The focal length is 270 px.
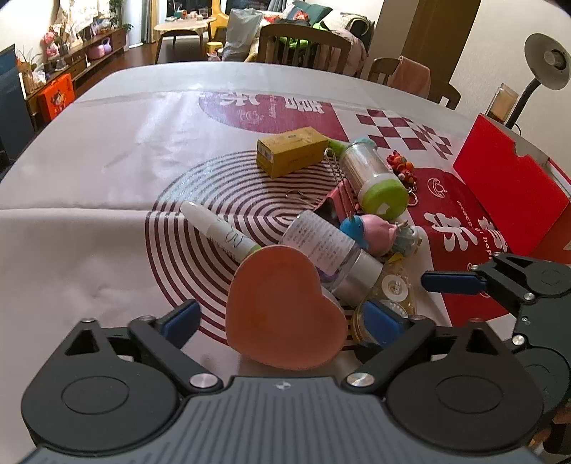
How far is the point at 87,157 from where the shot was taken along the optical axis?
0.793 ft

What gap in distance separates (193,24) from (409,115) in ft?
10.647

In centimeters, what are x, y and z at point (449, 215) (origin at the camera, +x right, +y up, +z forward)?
(19.9, 2.7, 27.1)

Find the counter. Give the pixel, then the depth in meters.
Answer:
(107, 171), 0.232 meters

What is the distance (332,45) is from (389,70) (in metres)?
0.384

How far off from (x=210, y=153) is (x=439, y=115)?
0.573 metres

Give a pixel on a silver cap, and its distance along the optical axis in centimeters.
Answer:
(359,277), 16.5 centimeters

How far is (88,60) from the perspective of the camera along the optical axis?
2.059m

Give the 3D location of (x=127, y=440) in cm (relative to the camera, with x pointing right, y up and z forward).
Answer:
(-3.1, -4.1, 3.5)

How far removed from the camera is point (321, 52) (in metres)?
1.407

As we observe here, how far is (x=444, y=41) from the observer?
1.513 metres

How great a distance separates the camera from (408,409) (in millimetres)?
46

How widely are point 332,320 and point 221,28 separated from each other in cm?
453.6

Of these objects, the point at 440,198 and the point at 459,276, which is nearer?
the point at 459,276

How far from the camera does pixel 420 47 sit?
1.589 metres

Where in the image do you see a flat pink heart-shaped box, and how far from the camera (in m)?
(282, 311), 0.140 m

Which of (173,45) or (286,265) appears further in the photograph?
(173,45)

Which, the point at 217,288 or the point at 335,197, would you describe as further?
the point at 335,197

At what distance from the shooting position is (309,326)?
0.141 metres

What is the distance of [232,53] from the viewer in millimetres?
1980

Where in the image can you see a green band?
(253, 248)

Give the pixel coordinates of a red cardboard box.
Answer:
(510, 193)
